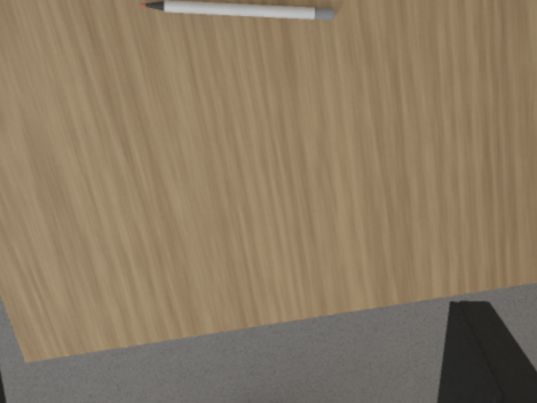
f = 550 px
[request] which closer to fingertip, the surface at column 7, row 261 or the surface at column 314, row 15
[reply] surface at column 314, row 15
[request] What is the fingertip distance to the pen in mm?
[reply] 295
